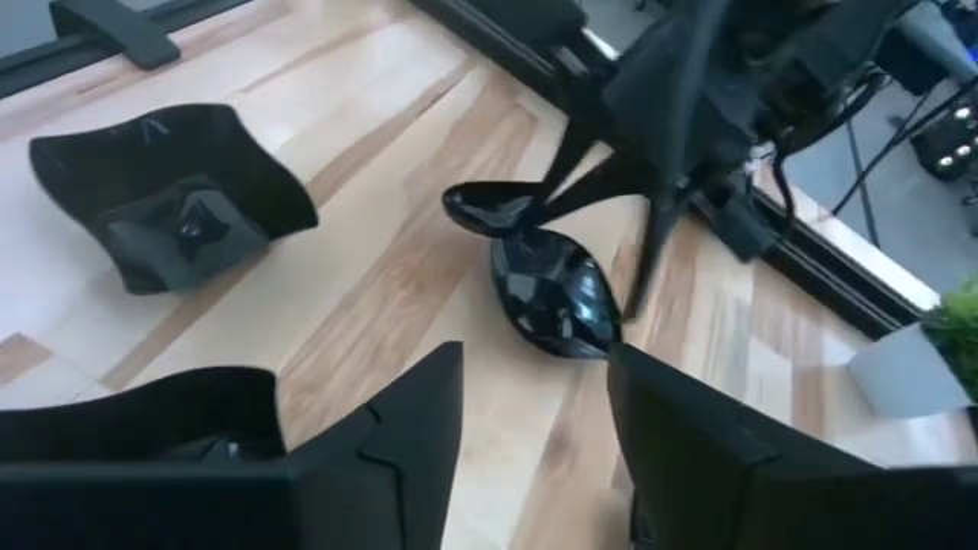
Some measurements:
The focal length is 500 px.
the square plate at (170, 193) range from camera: 24.5 cm
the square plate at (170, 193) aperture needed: 8.4 cm
